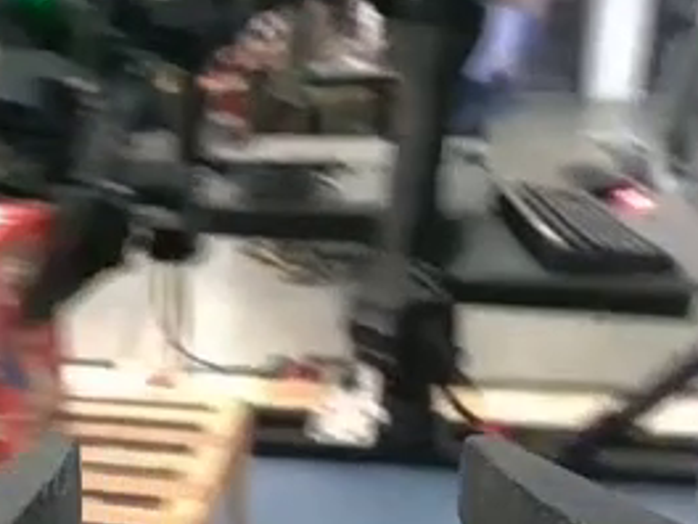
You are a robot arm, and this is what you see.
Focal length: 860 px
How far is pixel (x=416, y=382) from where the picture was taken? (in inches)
Pixel (x=416, y=382) appears at a camera distance of 30.2 in.

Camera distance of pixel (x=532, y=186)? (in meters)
Pixel (x=532, y=186) appears at a camera distance of 1.518 m.

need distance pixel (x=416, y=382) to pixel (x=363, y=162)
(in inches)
The segment joining pixel (x=416, y=382) and pixel (x=363, y=162) has a length of 27.5 in.

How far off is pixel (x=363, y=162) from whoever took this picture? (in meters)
From the lens, pixel (x=363, y=162) is about 1.412 m away.

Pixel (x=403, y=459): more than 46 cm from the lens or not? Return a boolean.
True

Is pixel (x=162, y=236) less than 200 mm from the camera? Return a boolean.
False

